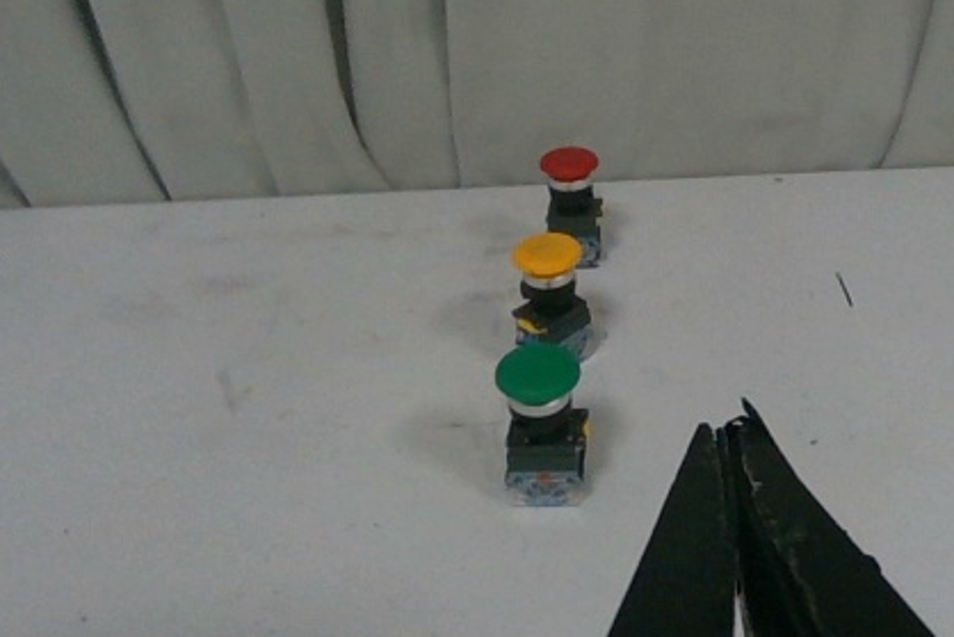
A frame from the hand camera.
Grasp planning: width of the green button located at x=535, y=373?
I'd put it at 36 mm.
How far from the camera would you say the red button located at x=571, y=163 is?
It's 584 mm away.
Which one is more distant from the lens: the yellow button located at x=546, y=254 or the green button located at x=535, y=373?
The yellow button is more distant.
What distance is there between the yellow button located at x=546, y=254 and the green button located at x=535, y=373?
Estimated: 100 mm.
